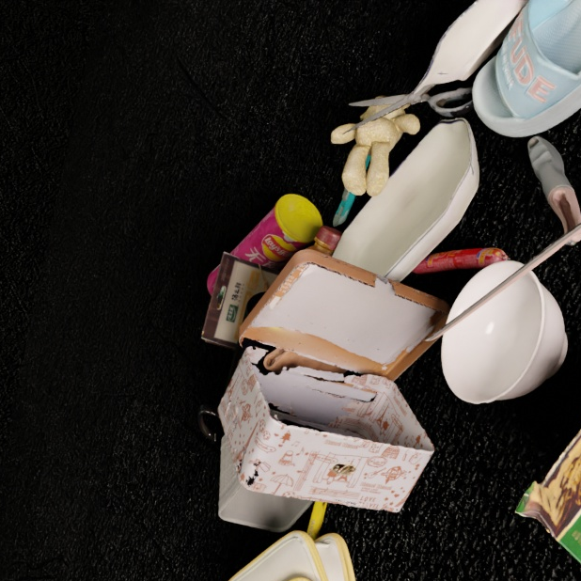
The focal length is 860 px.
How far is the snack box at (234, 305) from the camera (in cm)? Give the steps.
Edges: (250, 262), (215, 345)
Real size ≈ 11.5 cm
Size in pixels = √((250 − 215)² + (345 − 262)²) = 90 px
Distance = focal length × real size ÷ size in pixels = 860 × 11.5 ÷ 90 = 109.9 cm
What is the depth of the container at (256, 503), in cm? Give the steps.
Edges: (221, 438), (307, 509)
Real size ≈ 12.9 cm
Size in pixels = √((307 − 221)² + (509 − 438)²) = 112 px
Distance = focal length × real size ÷ size in pixels = 860 × 12.9 ÷ 112 = 99.1 cm
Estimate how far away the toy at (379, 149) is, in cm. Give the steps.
Edges: (375, 105), (375, 196)
Real size ≈ 10.2 cm
Size in pixels = 196 − 105 = 91 px
Distance = focal length × real size ÷ size in pixels = 860 × 10.2 ÷ 91 = 96.4 cm
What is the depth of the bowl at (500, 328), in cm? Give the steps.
Edges: (504, 261), (504, 400)
Real size ≈ 11.3 cm
Size in pixels = 400 − 261 = 139 px
Distance = focal length × real size ÷ size in pixels = 860 × 11.3 ÷ 139 = 69.9 cm
